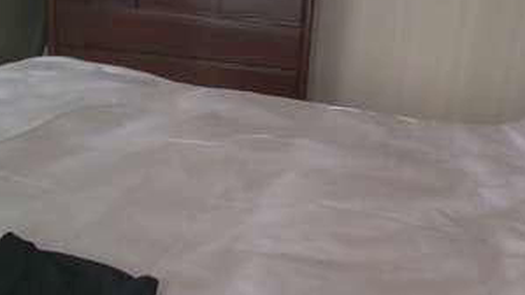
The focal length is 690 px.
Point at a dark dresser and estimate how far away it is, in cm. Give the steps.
Pixel: (195, 21)
Endpoints: (50, 5), (310, 34)
Apparent size = sqrt((310 - 50)^2 + (34 - 5)^2) = 262 px
True size ≈ 113.2 cm
Depth = focal length * true size / apparent size = 690 * 113.2 / 262 = 298.1 cm
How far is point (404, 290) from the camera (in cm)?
68.4
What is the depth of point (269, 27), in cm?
298.2
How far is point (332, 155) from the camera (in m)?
1.090
